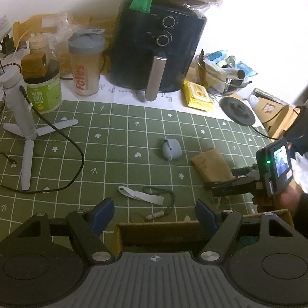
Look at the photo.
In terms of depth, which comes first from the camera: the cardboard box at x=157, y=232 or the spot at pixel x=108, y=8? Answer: the cardboard box at x=157, y=232
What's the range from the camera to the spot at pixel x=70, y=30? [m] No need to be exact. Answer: approx. 0.52 metres
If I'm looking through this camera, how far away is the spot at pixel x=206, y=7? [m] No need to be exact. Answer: approx. 0.34 metres
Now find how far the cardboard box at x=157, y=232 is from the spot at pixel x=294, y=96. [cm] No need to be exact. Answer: approx. 136 centimetres
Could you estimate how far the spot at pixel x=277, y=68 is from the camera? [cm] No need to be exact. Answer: approx. 83 centimetres
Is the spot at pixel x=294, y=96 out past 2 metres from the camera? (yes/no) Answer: no
